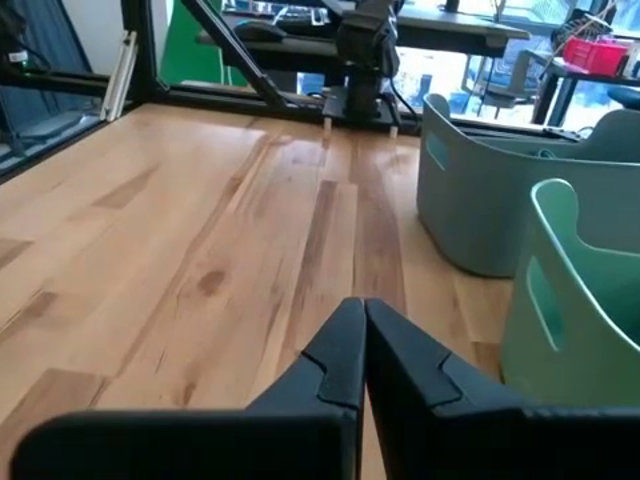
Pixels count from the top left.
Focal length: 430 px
The point at (x=274, y=450) has a depth from the camera of 3.5 centimetres.
Relative to the camera, the point at (x=227, y=376) sits at a depth of 26.2 centimetres.
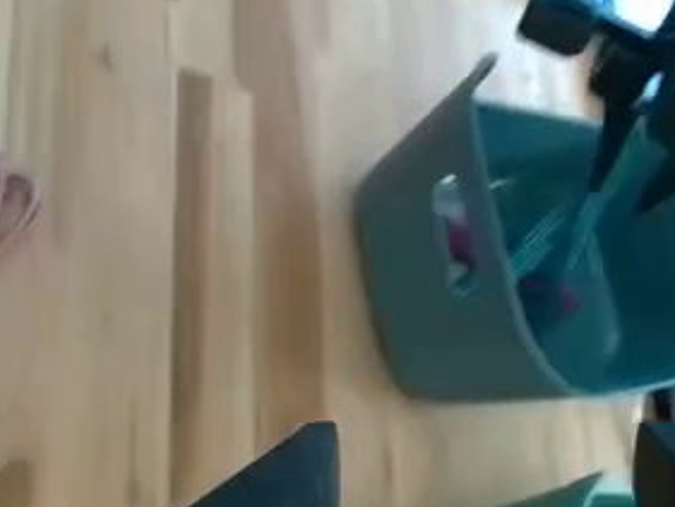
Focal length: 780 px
The point at (x=472, y=412) has a depth from the camera of 47.9 centimetres.
Relative to the camera, the point at (x=126, y=42) sits at a depth of 41.5 centimetres.
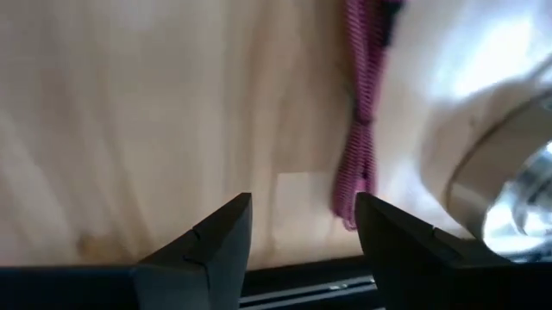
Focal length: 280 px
The point at (x=418, y=29) has a depth from the camera of 14.3 centimetres.
Relative to the camera, the point at (x=435, y=109) sits at a depth of 17.4 centimetres.
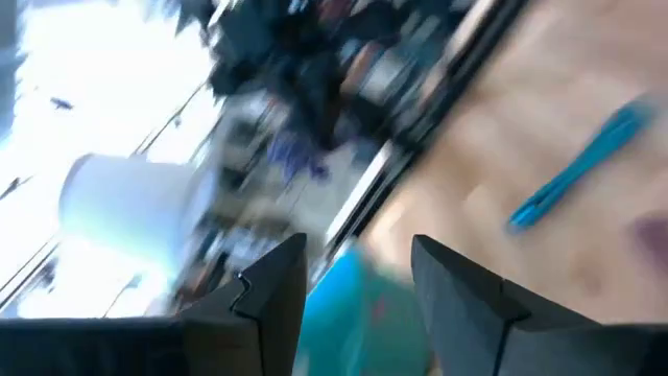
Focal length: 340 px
The point at (x=320, y=83) has a depth from the camera of 30.0 centimetres.
Relative to the camera, the point at (x=259, y=352) sits at a depth of 5.4 centimetres.
